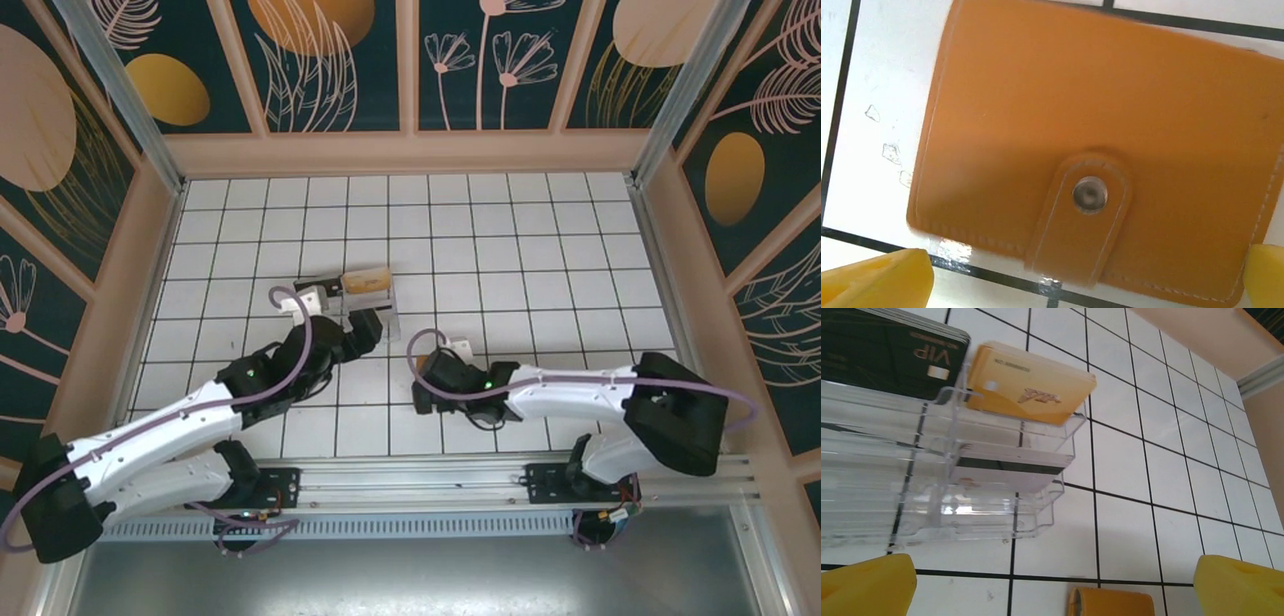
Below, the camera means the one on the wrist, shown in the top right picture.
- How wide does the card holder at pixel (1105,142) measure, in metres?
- roughly 0.103 metres
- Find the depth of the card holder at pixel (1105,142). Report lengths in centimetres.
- roughly 8.8 centimetres
